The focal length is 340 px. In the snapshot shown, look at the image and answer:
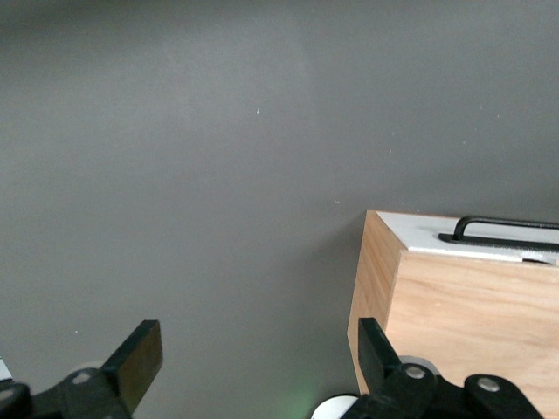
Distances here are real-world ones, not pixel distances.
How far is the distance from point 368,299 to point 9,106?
67.9cm

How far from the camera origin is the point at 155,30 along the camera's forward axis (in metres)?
0.531

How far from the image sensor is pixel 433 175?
57.7cm

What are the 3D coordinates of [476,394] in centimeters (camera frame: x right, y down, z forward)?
(5.4, 5.0, 9.3)

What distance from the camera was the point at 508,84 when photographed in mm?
533

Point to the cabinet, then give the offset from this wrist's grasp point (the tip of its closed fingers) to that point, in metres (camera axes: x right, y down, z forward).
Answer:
(454, 314), offset (0.222, 0.062, 0.248)

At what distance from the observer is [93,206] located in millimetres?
614

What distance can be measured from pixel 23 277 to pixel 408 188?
74.9 cm

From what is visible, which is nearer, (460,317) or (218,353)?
(460,317)

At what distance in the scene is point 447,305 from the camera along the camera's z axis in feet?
1.344

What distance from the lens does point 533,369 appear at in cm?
42.8

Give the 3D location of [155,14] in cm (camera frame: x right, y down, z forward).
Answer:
(-19.9, -31.2, 52.5)

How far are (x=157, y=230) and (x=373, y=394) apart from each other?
58.9 centimetres

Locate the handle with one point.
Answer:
(500, 221)

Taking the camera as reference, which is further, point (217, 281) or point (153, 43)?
point (217, 281)

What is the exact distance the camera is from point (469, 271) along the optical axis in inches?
15.61

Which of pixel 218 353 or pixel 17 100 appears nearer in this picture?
pixel 17 100

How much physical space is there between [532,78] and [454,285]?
1.232 ft

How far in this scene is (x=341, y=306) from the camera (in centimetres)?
65.0
